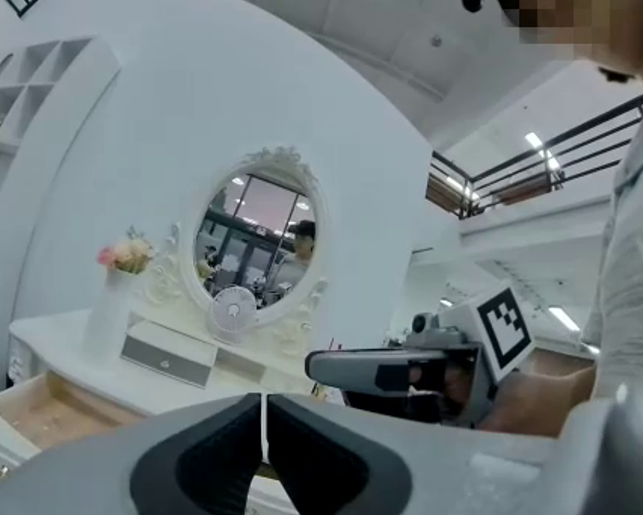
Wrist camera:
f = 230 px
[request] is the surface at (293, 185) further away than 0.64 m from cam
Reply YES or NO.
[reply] YES
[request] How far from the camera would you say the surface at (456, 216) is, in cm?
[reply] about 333.6 cm
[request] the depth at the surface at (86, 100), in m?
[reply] about 0.615 m
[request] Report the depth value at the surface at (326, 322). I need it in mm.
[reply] about 861 mm
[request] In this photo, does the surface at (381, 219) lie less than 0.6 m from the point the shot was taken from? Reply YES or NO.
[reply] NO
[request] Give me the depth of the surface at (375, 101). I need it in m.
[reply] about 1.078 m
